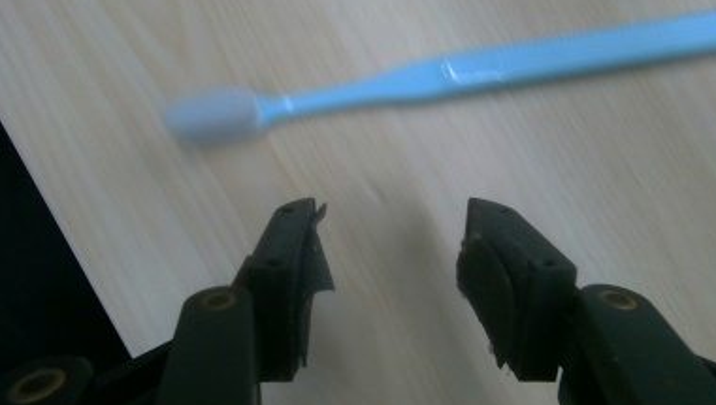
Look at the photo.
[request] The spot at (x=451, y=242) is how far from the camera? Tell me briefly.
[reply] In camera coordinates, the spot at (x=451, y=242) has a depth of 0.135 m.
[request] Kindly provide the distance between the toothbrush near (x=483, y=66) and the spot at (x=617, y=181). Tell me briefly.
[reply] Measured point to point, the toothbrush near (x=483, y=66) and the spot at (x=617, y=181) are 0.058 m apart.
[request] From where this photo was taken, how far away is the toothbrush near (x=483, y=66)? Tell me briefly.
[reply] Looking through the camera, the toothbrush near (x=483, y=66) is about 0.132 m away.
